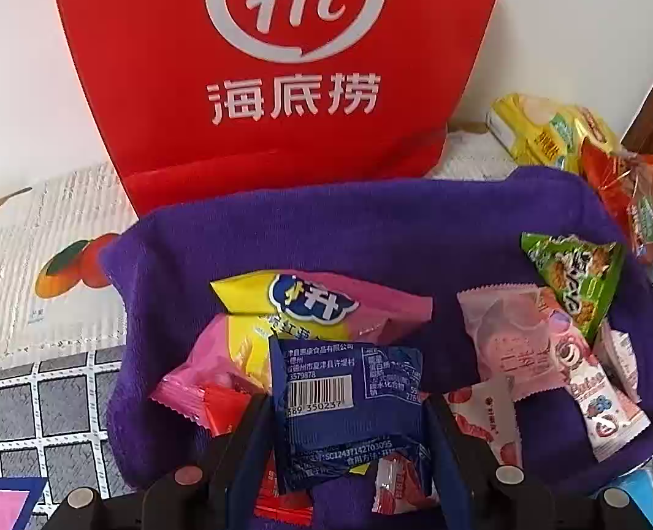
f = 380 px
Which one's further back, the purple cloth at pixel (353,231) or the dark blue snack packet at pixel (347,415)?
purple cloth

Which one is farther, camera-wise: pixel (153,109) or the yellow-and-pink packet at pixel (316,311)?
pixel (153,109)

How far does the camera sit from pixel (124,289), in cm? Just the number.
19.3

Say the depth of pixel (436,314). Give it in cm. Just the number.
21.7

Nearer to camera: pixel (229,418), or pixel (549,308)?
pixel (229,418)

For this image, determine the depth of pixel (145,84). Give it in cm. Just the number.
16.4

